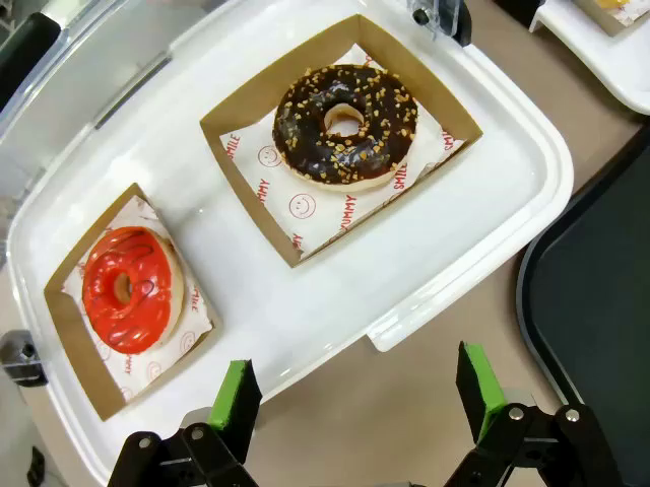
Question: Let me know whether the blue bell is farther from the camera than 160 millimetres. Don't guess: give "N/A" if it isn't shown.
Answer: N/A

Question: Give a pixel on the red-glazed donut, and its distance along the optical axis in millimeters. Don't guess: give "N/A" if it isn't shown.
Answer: (128, 287), 247 millimetres

